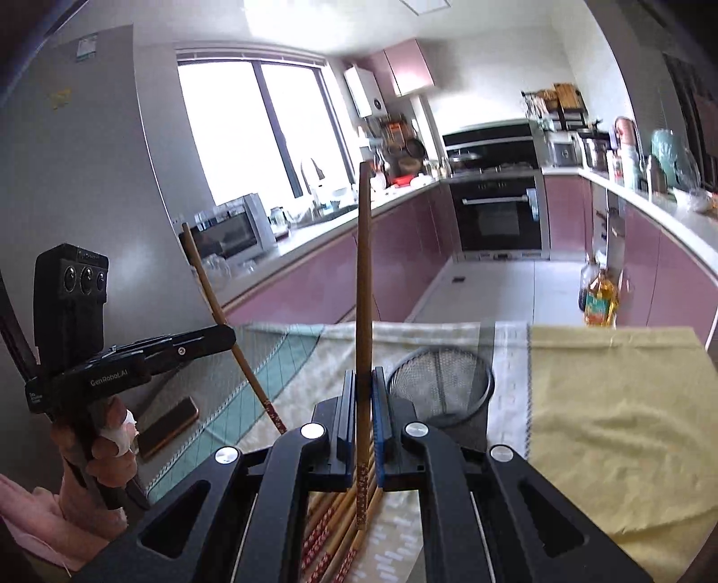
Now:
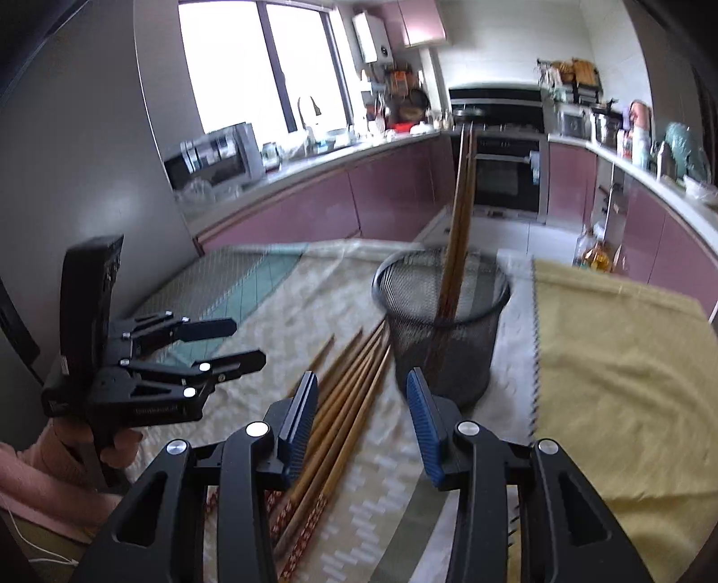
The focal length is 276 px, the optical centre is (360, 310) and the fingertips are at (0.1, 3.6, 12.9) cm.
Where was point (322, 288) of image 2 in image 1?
[341, 370]
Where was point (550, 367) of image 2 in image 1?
[541, 431]
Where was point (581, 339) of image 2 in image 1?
[572, 400]
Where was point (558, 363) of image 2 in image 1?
[548, 427]
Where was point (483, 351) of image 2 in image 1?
[481, 427]
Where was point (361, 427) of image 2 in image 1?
[381, 494]
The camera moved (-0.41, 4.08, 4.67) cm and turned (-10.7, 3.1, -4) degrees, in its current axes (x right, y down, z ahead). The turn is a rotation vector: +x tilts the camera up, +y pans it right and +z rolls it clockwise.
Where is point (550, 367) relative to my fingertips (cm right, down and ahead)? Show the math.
In image 1: (541, 431)
Lens distortion: too large to triangulate
Depth by eye ≈ 19.4 cm
Right of the camera ≈ 16.4 cm
Down from the camera ≈ 5.0 cm
From the fingertips = (right, down, depth) − fingertips = (16.4, 5.0, 19.4) − (0.1, 3.6, 12.9) = (16.3, 1.4, 6.5) cm
Would the fingertips close on that exact spot? no
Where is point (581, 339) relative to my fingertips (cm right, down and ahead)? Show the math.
In image 1: (572, 400)
Lens distortion: significant, but it mostly cancels in the depth
With the camera's turn undone = (572, 400) rotated by (10.7, -3.1, 4) degrees = (536, 356)
Parallax in x = 536 − 581 = -45 px
Pixels from centre = 536 − 360 = 176 px
Depth = (focal length × move right − pixels from centre × move ahead) / parallax = (276 × (-0.41) − 176 × 4.67) / (-45) = (-113.16 − 821.92) / (-45) = -935.08 / (-45) = 20.8 cm
Right of the camera ≈ 22.0 cm
Down from the camera ≈ 2.9 cm
From the fingertips = (right, down, depth) − fingertips = (22.0, 2.9, 20.8) − (0.1, 3.6, 12.9) = (21.9, -0.7, 7.9) cm
Would the fingertips close on that exact spot? no
